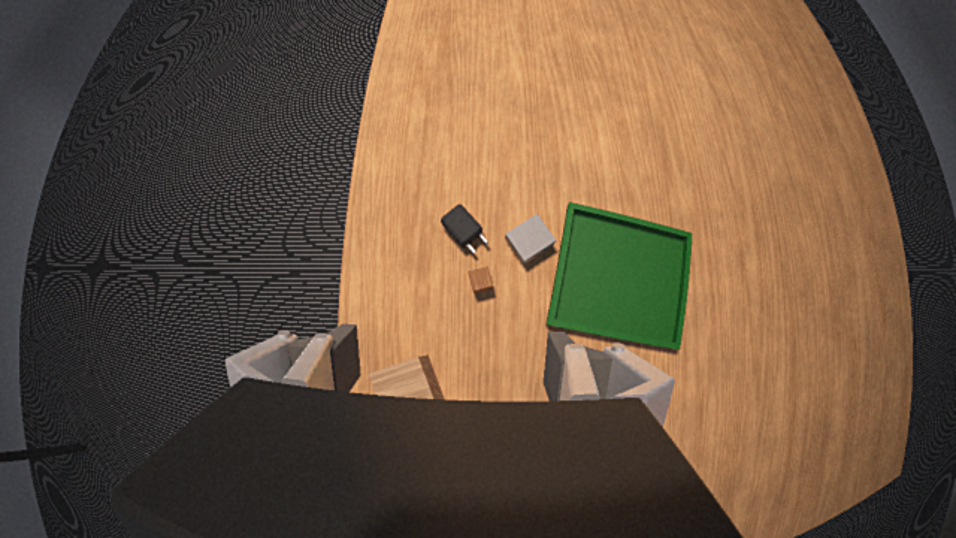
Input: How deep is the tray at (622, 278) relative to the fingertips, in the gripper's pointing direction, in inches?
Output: 11.6
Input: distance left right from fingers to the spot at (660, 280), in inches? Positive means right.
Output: +9.6
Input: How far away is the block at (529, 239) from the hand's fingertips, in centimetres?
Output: 30.6
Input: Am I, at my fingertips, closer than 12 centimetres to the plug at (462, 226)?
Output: no
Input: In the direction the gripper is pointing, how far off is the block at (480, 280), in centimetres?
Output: 28.0
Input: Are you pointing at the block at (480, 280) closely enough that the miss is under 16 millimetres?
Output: no
